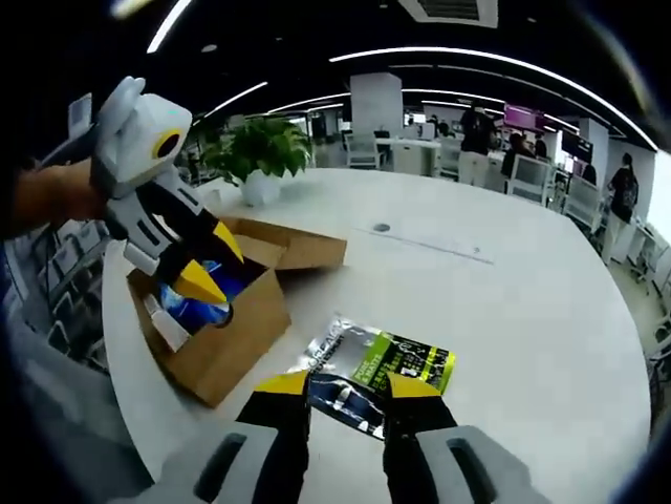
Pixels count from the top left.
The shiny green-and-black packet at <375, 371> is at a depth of 8.6 inches.
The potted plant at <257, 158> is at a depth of 22.0 inches.
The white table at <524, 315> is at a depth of 9.8 inches.
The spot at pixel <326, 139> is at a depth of 196.4 inches.
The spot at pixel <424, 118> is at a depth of 177.6 inches.
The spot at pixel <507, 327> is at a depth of 9.4 inches.
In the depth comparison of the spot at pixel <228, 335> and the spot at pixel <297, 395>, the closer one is the spot at pixel <297, 395>.
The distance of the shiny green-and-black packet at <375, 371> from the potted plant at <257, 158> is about 24.7 inches.
